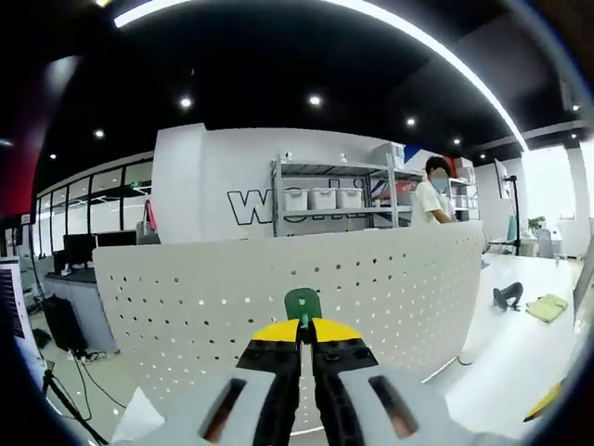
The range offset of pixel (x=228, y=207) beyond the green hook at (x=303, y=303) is 7.7 ft.
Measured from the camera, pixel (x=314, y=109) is 8.2 ft away.
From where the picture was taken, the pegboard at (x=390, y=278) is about 0.8 ft away.
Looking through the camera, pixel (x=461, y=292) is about 1.0 ft away.
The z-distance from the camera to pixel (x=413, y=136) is 10.2 ft.
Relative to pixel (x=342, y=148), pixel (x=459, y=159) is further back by 1.4 ft.
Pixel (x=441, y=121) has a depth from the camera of 8.4 ft.
